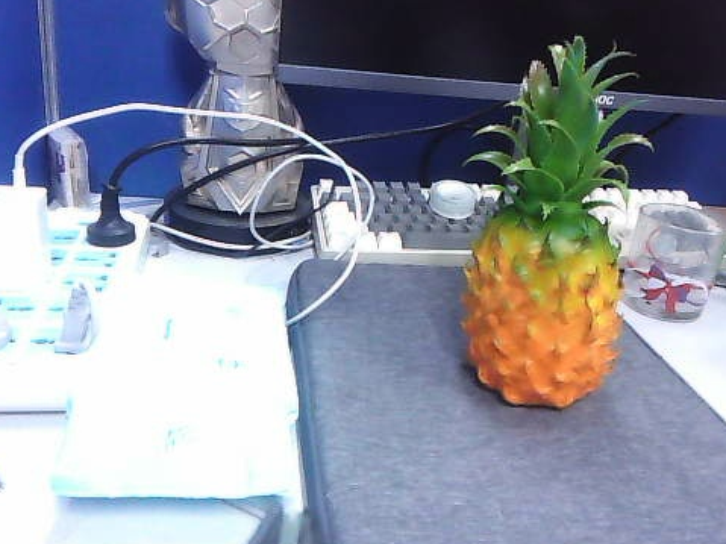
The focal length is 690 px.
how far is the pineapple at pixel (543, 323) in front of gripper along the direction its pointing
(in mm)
277mm.

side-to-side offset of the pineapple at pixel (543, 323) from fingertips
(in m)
Right 0.12m.

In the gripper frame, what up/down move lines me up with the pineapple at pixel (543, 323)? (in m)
Down 0.17m.

